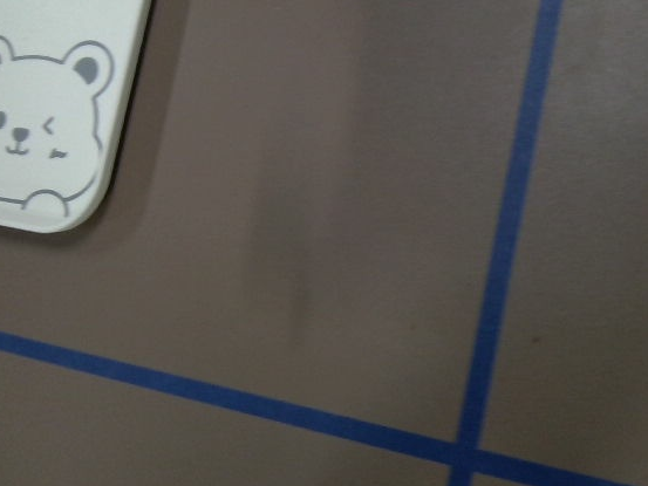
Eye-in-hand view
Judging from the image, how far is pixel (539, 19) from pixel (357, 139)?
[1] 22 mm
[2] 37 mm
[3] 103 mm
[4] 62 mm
3
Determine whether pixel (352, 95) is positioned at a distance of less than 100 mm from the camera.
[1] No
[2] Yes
1
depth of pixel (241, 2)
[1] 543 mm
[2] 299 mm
2
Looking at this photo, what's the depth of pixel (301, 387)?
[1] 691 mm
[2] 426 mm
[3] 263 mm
3
